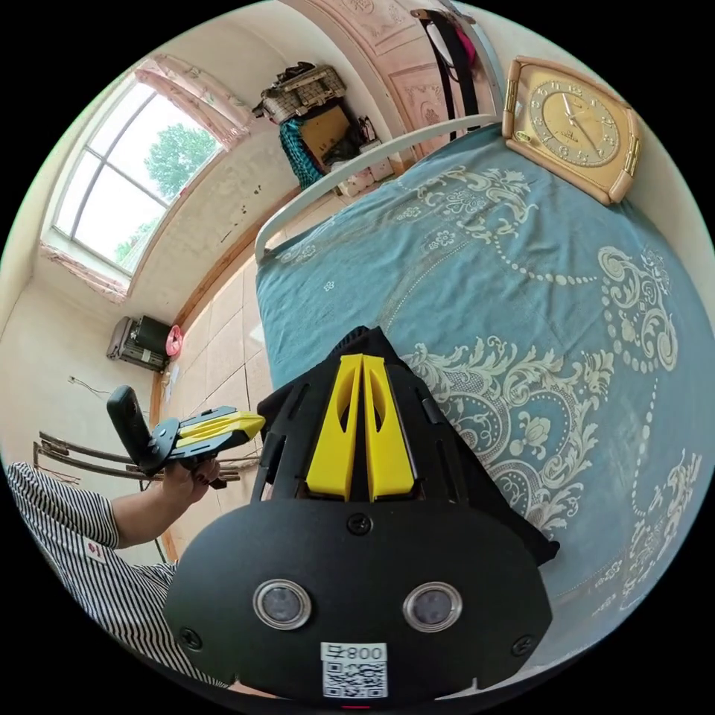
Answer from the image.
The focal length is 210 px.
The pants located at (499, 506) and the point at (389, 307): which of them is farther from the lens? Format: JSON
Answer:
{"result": "point at (389, 307)"}
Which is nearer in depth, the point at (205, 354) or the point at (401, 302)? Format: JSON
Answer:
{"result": "point at (401, 302)"}
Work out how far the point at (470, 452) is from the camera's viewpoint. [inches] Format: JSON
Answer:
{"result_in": 7.7}
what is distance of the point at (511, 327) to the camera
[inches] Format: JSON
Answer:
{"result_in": 8.5}
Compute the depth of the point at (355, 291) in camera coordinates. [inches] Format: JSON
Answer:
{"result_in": 13.2}
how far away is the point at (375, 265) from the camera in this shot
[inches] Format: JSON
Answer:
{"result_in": 13.2}
